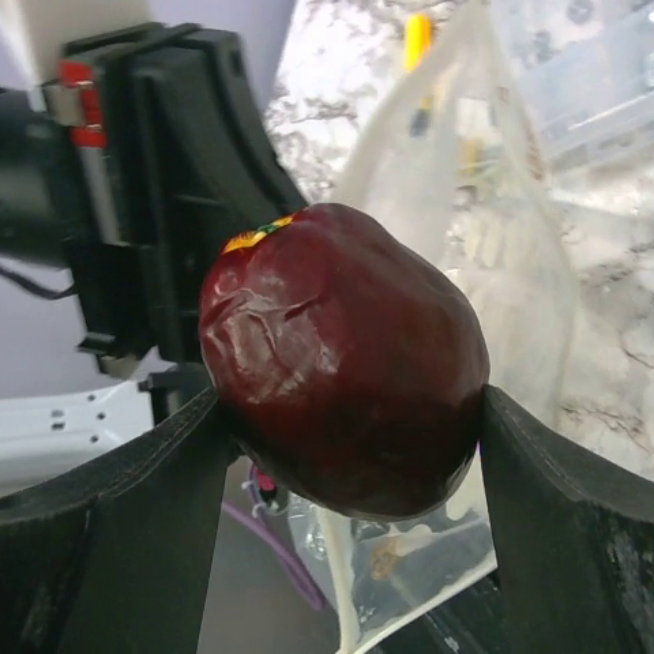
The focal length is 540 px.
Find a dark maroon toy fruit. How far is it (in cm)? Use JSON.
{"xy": [345, 350], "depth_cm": 11.3}
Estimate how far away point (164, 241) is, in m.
0.159
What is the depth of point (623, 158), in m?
0.304
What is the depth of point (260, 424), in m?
0.120
